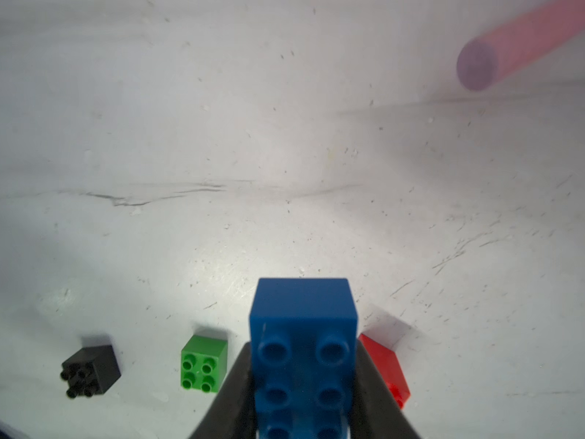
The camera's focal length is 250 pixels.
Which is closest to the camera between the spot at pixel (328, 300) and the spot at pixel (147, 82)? the spot at pixel (328, 300)
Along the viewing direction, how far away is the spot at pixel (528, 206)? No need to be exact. around 0.17 m
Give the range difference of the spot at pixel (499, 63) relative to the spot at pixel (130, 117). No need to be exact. around -0.07 m
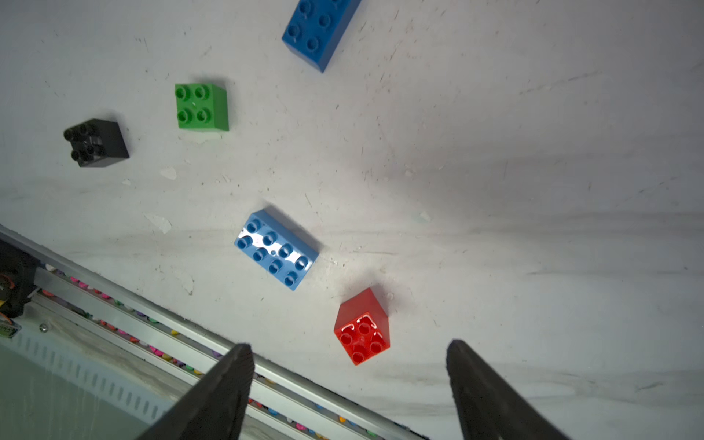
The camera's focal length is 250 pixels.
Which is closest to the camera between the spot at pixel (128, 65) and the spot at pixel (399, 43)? the spot at pixel (399, 43)
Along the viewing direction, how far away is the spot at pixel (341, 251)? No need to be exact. around 0.22 m
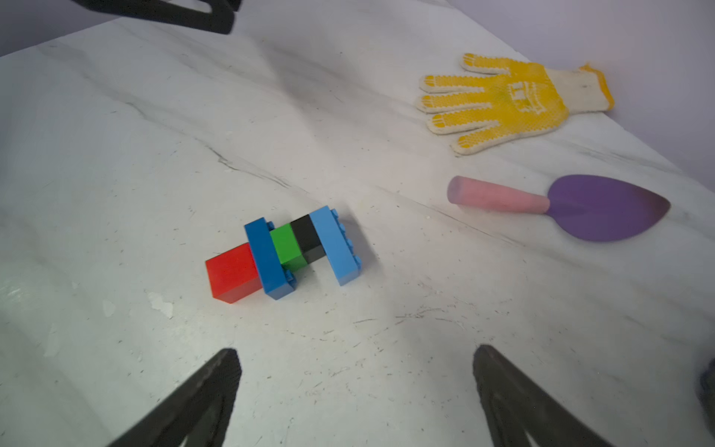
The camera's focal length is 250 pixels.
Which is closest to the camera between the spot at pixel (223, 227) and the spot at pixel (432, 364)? the spot at pixel (432, 364)
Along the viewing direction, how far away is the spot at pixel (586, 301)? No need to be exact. around 0.23 m
